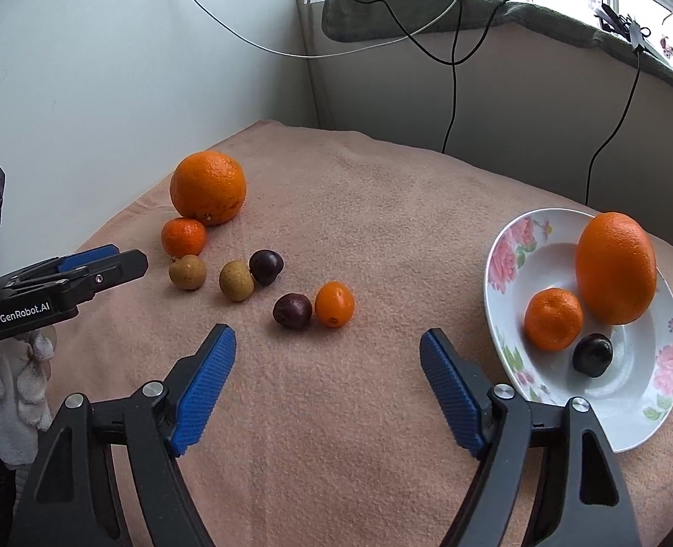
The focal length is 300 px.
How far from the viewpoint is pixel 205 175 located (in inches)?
8.71

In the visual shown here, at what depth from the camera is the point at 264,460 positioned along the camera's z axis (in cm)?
12.9

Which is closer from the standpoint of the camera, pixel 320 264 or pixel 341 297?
pixel 341 297

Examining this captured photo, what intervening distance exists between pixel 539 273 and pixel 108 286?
0.922 ft

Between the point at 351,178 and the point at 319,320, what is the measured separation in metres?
0.163

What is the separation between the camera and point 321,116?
52.1cm

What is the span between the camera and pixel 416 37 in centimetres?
30.8

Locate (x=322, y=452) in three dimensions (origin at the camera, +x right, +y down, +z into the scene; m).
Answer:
(-0.006, 0.091, 0.131)

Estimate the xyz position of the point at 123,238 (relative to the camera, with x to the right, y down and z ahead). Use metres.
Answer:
(-0.238, -0.035, 0.268)

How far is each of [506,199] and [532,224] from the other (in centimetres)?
7.2

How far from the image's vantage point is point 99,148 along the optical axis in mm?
231

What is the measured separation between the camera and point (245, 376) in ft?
0.534

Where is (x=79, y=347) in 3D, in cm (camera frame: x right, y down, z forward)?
(-22.1, 7.0, 17.9)

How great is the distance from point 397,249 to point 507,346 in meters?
0.113

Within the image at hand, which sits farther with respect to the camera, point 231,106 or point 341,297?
point 231,106

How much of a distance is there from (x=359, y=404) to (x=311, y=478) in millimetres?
48

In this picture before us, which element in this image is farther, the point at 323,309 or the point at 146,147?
the point at 146,147

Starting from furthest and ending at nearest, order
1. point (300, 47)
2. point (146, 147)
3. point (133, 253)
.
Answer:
point (300, 47) → point (146, 147) → point (133, 253)

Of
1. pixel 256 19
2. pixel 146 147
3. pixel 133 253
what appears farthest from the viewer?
pixel 256 19

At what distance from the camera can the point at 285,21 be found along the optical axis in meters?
0.355

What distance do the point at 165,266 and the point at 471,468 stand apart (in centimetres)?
27.1

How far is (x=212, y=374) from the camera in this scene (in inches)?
3.46

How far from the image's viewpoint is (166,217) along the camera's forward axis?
0.934ft
